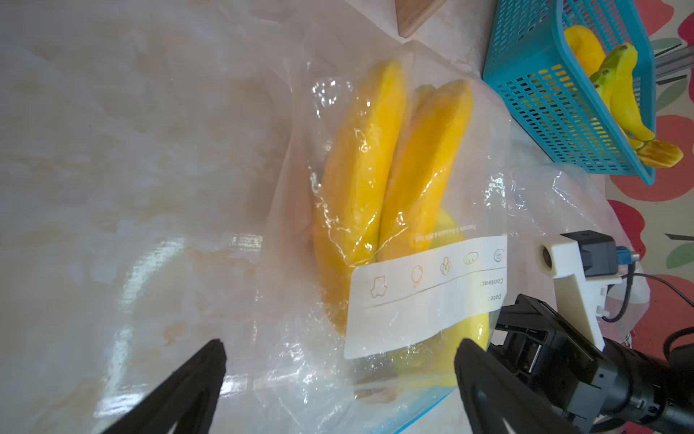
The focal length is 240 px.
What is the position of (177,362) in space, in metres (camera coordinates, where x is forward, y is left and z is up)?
(0.163, 0.111, -0.094)

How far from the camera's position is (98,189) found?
150 mm

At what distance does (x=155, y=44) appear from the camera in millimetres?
170

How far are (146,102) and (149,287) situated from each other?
0.117 metres

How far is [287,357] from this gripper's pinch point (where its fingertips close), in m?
0.128

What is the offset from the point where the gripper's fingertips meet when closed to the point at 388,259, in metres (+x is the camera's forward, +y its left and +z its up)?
(0.021, -0.022, 0.030)

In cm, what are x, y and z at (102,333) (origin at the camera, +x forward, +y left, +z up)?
(14.7, 14.5, -6.9)

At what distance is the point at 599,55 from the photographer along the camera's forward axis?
361 mm

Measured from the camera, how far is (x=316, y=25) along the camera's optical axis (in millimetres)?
232

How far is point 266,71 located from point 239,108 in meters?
0.041

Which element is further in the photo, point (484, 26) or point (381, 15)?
point (484, 26)

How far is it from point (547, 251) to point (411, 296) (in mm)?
172

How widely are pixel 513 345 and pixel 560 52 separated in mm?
290

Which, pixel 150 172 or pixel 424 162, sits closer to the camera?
pixel 424 162

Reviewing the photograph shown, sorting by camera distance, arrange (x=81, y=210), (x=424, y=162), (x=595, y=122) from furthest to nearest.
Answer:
(x=595, y=122)
(x=81, y=210)
(x=424, y=162)

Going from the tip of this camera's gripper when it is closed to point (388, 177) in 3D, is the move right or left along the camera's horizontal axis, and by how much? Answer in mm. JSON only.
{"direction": "right", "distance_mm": 25}

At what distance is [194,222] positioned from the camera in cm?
17.4

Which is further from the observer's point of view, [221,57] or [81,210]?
[221,57]

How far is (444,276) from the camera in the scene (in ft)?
0.412

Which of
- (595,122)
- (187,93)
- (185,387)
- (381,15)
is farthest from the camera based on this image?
(595,122)

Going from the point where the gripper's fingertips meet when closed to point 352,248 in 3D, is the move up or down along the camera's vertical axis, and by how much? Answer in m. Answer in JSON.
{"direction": "up", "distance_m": 0.034}

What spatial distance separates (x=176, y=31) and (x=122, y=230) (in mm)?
137

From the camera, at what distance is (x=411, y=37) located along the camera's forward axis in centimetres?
29.4

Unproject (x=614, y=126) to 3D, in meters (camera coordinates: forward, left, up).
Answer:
(0.312, -0.350, 0.104)

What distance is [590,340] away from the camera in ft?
0.661

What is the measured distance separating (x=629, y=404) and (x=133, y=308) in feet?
1.226

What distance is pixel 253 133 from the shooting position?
0.198 metres
